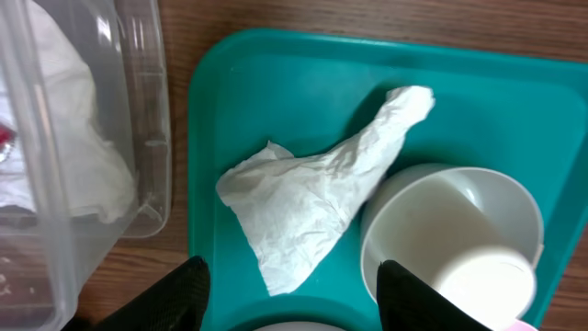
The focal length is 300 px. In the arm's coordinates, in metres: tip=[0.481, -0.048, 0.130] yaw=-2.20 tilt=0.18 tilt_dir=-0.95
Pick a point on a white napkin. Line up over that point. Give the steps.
White napkin: pixel (295, 198)
Spot straight below the gripper: (284, 165)
Offset right in the image: about 0.007 m
Offset up in the image: about -0.021 m
Image right, in the arm's axes = (cos(yaw), sin(yaw)) = (cos(-2.20), sin(-2.20)) = (-0.589, -0.808)
Image up, in the arm's axes = (-sin(yaw), cos(yaw)) = (0.808, -0.589)
Move = offset right * image right + offset up * image up = 0.007 * (-0.589, -0.808) + (-0.021) * (0.808, -0.589) = (-0.021, 0.007) m
Goal = tip + move = (0.481, -0.048) + (-0.021, 0.007) = (0.460, -0.041) m
Distance to move = sqrt((-0.021)^2 + 0.007^2) = 0.022 m
Already lined up (within 0.02 m)? 0.022 >= 0.02, so no
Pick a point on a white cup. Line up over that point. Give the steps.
White cup: pixel (452, 222)
Spot straight below the gripper: (284, 165)
Offset right in the image: about 0.094 m
Offset up in the image: about -0.018 m
Image right, in the arm's axes = (cos(yaw), sin(yaw)) = (cos(-2.20), sin(-2.20)) = (-0.589, -0.808)
Image up, in the arm's axes = (-sin(yaw), cos(yaw)) = (0.808, -0.589)
Move = offset right * image right + offset up * image up = 0.094 * (-0.589, -0.808) + (-0.018) * (0.808, -0.589) = (-0.070, -0.065) m
Goal = tip + move = (0.481, -0.048) + (-0.070, -0.065) = (0.411, -0.113) m
Distance to move = sqrt((-0.070)^2 + (-0.065)^2) = 0.096 m
Already lined up (within 0.02 m)? 0.096 >= 0.02, so no
